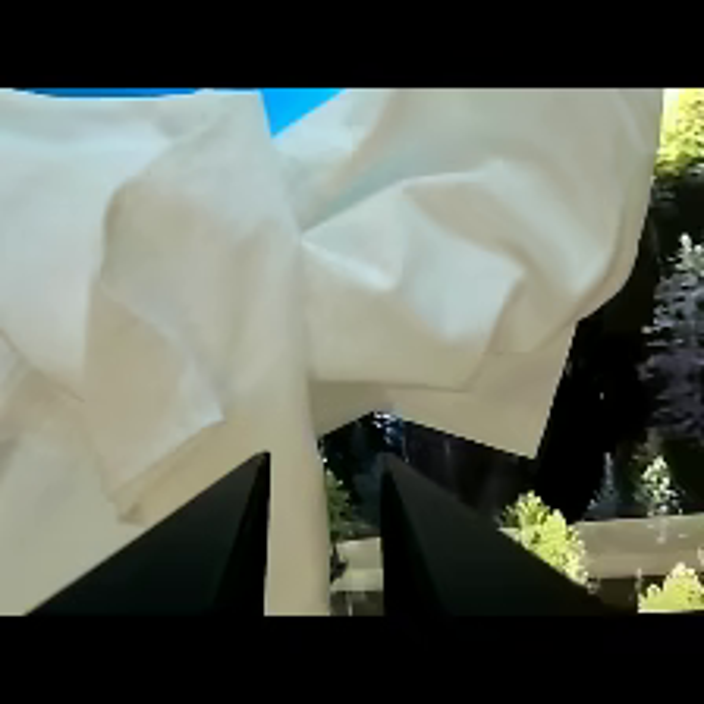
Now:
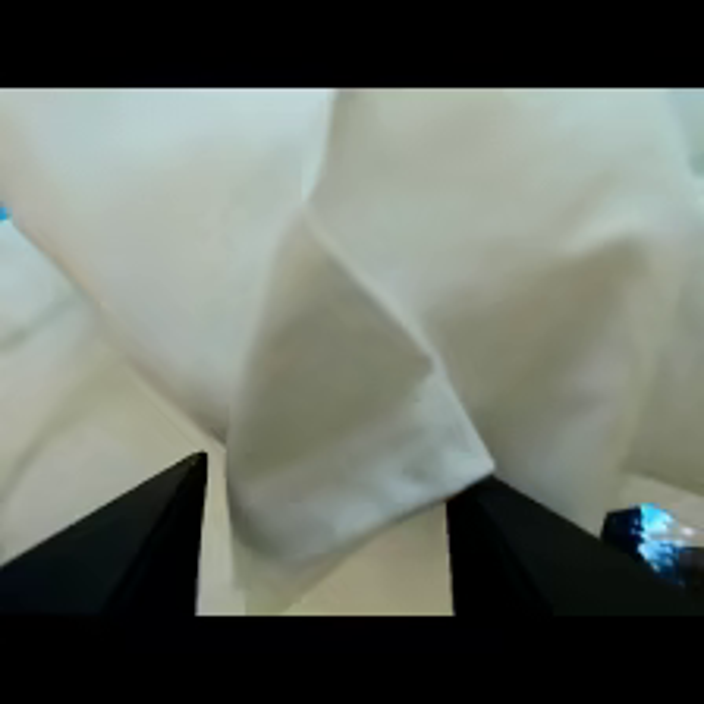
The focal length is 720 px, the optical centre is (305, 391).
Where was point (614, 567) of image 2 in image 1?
on the gripper
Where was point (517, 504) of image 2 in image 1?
on the gripper
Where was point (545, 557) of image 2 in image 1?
on the gripper
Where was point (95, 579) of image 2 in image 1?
on the gripper
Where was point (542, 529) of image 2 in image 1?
on the gripper
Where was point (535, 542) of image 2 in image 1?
on the gripper
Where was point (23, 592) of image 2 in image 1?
on the gripper
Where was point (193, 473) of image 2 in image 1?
on the gripper
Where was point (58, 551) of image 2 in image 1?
on the gripper
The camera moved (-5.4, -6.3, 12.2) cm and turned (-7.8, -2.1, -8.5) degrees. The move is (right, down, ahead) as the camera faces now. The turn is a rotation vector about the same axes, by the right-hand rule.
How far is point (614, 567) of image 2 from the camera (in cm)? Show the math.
Match in image 1: it moves with the camera, so can't triangulate
Estimated depth ~ 11.1 cm
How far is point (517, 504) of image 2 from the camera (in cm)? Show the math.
Match in image 1: it moves with the camera, so can't triangulate
Estimated depth ~ 13.6 cm
